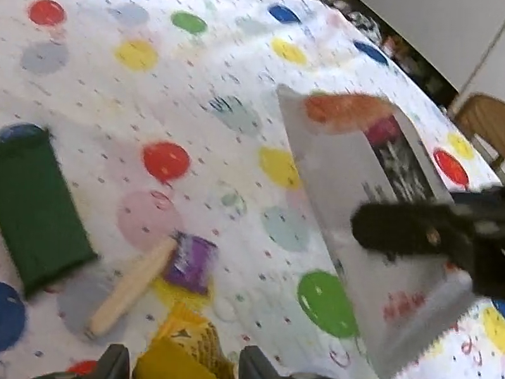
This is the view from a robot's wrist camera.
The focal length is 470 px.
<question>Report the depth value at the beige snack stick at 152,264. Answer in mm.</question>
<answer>Approx. 278mm</answer>
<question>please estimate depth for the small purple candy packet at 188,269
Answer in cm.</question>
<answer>Approx. 28.2cm</answer>
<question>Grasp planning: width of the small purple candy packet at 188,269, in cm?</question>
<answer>Approx. 2.4cm</answer>
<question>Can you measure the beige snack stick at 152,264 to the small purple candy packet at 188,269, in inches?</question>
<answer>Approx. 0.8in</answer>
